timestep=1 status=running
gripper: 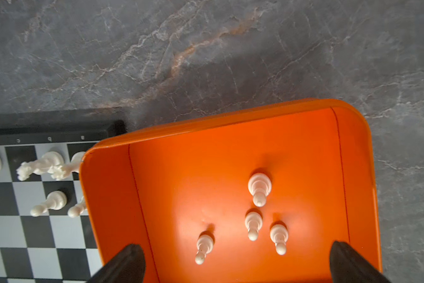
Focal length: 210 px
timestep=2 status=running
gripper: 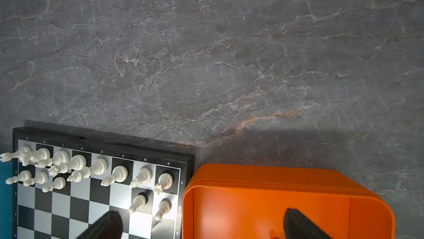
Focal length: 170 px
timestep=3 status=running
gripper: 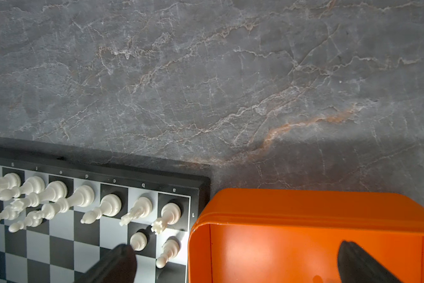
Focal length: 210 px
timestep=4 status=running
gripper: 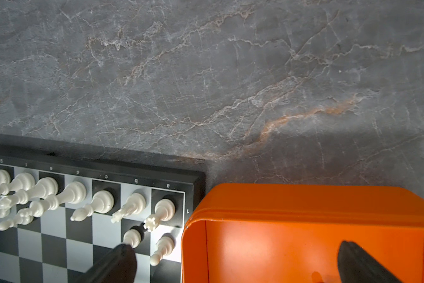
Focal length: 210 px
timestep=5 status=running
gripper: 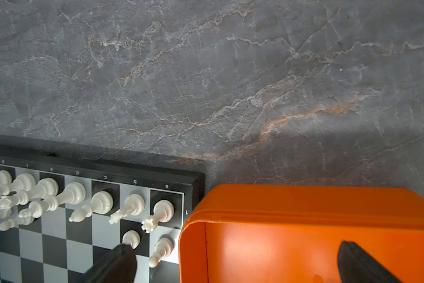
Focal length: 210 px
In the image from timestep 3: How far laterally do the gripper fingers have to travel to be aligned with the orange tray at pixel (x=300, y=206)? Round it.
right by 2 in

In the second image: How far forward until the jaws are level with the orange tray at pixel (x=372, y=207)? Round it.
2 in

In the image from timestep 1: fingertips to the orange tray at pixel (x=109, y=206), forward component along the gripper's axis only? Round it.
2 in

